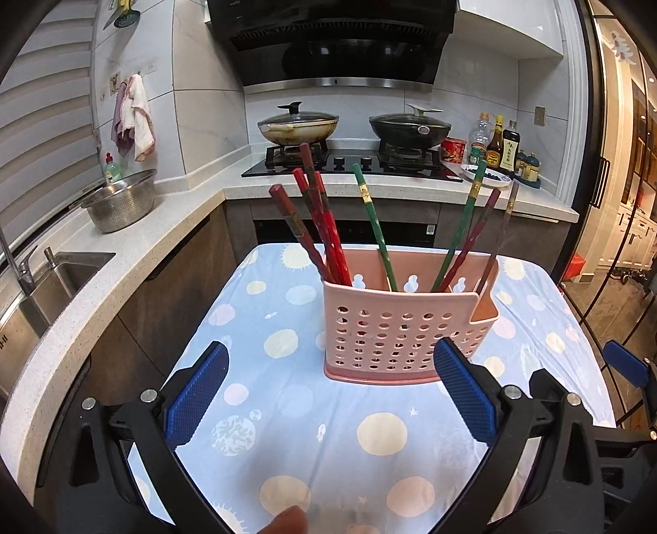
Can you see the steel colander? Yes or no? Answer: Yes
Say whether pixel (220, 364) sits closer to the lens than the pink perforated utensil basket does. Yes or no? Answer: Yes
